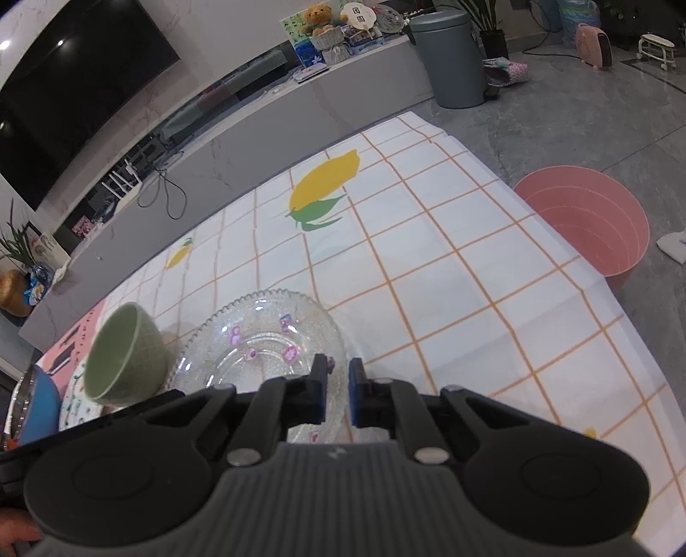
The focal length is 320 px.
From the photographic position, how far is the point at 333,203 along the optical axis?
11.41 inches

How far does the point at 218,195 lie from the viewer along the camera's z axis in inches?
53.30

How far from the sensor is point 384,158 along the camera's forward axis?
0.301m

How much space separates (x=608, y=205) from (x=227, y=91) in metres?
1.575

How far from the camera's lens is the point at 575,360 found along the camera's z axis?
12.8 centimetres

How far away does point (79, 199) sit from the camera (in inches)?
53.45

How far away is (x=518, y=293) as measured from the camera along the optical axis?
164mm

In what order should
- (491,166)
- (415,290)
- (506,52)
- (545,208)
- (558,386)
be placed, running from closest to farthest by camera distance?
1. (558,386)
2. (415,290)
3. (545,208)
4. (491,166)
5. (506,52)

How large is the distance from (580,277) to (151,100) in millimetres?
1709

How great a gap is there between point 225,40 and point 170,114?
1.496ft

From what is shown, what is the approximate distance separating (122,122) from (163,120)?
228mm

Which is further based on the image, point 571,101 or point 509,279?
point 571,101

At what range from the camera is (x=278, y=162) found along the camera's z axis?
132.5 cm

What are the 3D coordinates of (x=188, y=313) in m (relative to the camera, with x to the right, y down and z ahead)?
(-0.149, 0.025, 0.291)

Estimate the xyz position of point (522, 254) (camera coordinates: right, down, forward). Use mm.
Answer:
(115, -21, 177)

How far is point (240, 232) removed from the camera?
334 millimetres

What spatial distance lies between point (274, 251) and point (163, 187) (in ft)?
4.182

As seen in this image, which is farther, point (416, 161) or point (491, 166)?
point (491, 166)

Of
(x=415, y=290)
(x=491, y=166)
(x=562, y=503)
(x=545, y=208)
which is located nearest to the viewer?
(x=562, y=503)

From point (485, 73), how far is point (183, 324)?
4.749 feet

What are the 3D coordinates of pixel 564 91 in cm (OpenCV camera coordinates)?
(95.6, -83.2, 91.2)

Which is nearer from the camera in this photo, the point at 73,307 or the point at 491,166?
the point at 491,166

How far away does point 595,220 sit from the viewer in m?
0.412
